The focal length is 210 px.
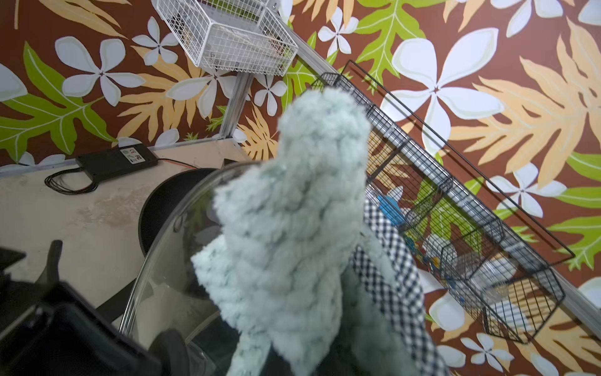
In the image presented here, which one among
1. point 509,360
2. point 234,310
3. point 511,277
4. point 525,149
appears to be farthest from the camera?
point 509,360

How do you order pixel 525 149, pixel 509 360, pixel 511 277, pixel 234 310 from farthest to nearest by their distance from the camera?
pixel 509 360 → pixel 511 277 → pixel 525 149 → pixel 234 310

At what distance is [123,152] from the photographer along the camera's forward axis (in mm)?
522

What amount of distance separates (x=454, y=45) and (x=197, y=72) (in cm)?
61.6

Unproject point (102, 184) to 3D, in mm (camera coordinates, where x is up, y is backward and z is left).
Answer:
(7, -478, 447)

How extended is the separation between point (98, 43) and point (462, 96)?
0.71 m

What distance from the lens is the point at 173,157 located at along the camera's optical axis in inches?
24.39

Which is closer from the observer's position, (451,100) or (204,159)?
(451,100)

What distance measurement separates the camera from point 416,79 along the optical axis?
45.5cm

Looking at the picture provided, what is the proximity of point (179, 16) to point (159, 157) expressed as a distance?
34.8 centimetres

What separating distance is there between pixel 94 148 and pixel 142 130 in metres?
0.11

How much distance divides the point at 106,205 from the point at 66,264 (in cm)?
12.7

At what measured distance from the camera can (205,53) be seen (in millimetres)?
384

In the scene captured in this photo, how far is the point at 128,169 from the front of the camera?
0.50 m

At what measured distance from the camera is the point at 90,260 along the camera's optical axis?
386mm

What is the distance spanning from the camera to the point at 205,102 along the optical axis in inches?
26.93

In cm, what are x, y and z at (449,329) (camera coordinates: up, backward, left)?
(-35.9, -57.1, -40.9)

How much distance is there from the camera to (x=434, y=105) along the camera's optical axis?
449 mm

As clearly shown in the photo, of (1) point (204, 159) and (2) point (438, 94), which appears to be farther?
(1) point (204, 159)

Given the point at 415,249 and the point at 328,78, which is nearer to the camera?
the point at 415,249

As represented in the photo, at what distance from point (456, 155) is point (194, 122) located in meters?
0.75

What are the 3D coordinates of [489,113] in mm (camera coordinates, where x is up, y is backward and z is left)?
(131, -404, -365)

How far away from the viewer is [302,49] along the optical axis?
21.83 inches
